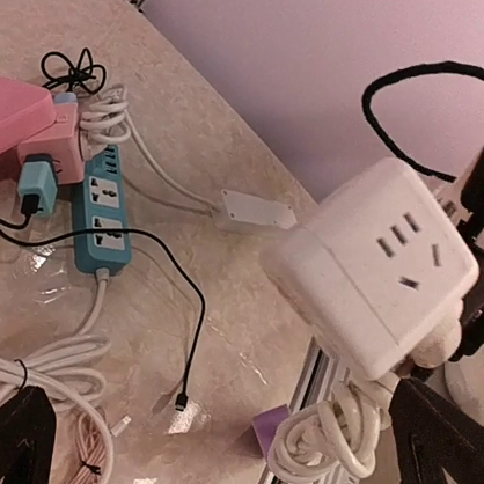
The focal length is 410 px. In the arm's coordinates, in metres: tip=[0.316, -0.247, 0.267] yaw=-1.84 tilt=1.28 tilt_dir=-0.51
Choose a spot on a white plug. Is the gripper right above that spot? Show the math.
White plug: pixel (378, 270)
Spot straight below the gripper: (9, 457)
Offset right in the image ≈ 0.037 m
Offset up in the image ≈ 0.038 m
Image right, in the arm's axes = (cos(yaw), sin(yaw)) = (cos(-1.84), sin(-1.84)) = (-0.266, -0.964)
Image up, in the arm's axes = (-sin(yaw), cos(yaw)) = (0.964, -0.266)
Move = offset right × image right + offset up × image up = 0.037 × (-0.266, -0.964) + 0.038 × (0.964, -0.266) = (0.027, -0.046) m
Goal = tip + move = (0.316, -0.247) + (0.027, -0.046) = (0.343, -0.293) m
Distance to move = √(0.027² + (-0.046)²) = 0.053 m
Lined up (within 0.02 m)? 0.053 ≥ 0.02, so no
